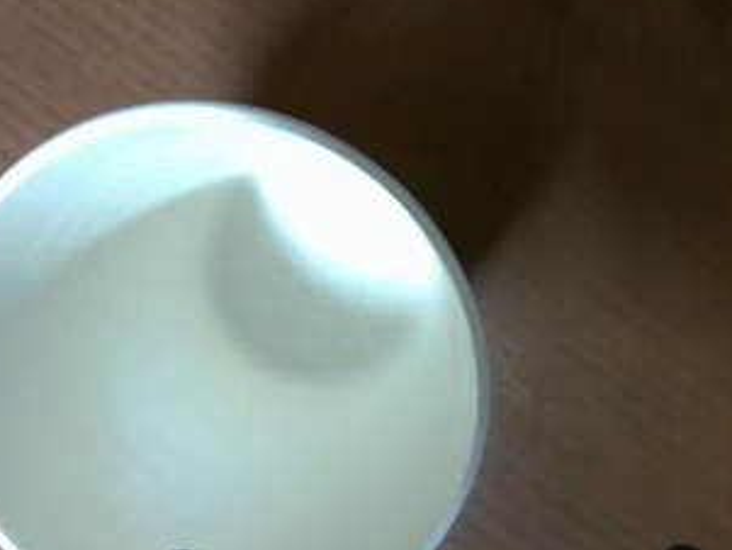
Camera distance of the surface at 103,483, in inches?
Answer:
approx. 5.0in
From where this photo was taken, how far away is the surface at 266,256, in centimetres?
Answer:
approx. 18.9cm
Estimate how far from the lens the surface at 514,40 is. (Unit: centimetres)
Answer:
approx. 17.4cm
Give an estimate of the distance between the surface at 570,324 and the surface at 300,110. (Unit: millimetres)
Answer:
approx. 80mm
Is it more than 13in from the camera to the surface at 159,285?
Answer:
nope
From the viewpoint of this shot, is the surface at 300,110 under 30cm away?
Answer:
yep
